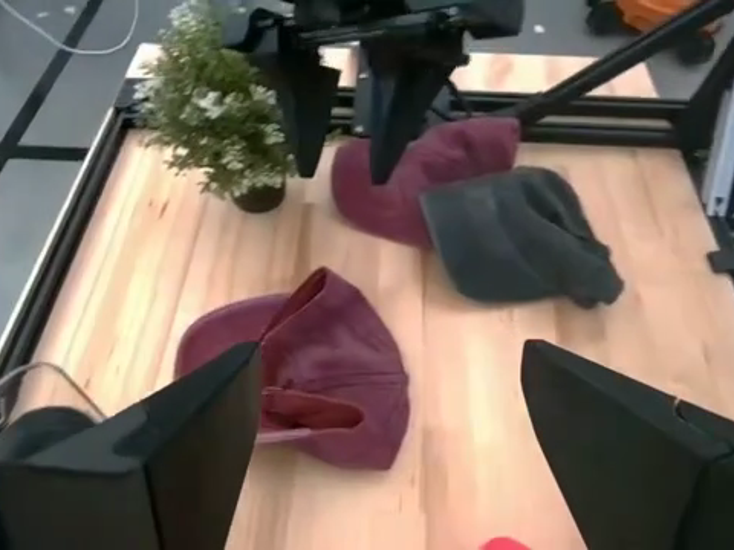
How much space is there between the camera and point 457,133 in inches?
22.26

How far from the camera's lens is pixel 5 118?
1.919m

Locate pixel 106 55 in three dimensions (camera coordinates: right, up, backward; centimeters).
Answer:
(-115.7, 97.4, -214.9)

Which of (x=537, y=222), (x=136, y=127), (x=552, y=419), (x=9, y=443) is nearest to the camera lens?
(x=552, y=419)

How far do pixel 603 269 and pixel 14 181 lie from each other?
6.534 ft

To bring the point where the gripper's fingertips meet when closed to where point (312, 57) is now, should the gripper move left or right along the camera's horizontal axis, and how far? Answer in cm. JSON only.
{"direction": "left", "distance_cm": 4.0}

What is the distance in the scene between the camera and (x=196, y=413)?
70 mm

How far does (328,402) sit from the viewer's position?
1.319 feet

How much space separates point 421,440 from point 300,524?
12.6 centimetres

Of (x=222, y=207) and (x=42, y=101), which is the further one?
(x=42, y=101)

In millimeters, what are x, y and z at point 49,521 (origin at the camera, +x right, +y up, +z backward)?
(-27, -21, -41)

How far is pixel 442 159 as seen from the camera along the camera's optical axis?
560 mm

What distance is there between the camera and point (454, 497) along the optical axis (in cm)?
42.2

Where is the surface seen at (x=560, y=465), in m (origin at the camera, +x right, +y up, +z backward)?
(0.036, -0.035, -0.092)

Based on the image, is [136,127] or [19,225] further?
[19,225]

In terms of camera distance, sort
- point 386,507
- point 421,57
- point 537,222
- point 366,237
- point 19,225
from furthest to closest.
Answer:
point 19,225, point 366,237, point 537,222, point 386,507, point 421,57

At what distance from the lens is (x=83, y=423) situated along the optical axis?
0.378m

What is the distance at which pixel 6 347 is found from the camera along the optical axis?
0.468 metres

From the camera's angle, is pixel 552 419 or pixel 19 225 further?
pixel 19 225

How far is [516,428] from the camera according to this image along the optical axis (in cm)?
45.4

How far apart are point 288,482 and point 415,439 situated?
118mm

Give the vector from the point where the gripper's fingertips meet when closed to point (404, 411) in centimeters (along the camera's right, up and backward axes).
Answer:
(2.6, -10.1, -32.9)

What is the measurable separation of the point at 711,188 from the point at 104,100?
6.961 feet

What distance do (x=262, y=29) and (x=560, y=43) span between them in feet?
7.728

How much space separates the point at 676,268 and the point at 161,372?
1.831 ft

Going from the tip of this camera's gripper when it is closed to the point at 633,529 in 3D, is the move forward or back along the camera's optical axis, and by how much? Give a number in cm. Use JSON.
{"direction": "back", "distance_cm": 3.7}

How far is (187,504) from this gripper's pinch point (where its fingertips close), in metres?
0.054
